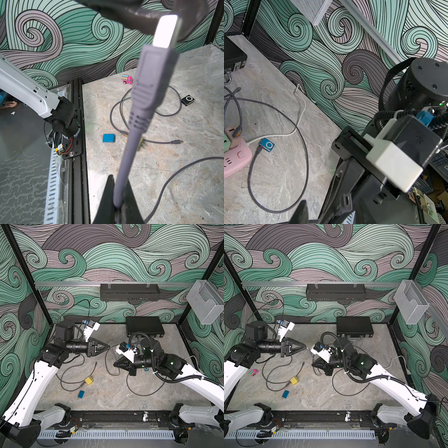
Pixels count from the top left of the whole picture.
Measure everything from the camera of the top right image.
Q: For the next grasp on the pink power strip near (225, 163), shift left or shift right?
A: The answer is left.
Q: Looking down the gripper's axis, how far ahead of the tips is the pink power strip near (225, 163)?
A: The pink power strip near (225, 163) is 23.6 centimetres ahead.
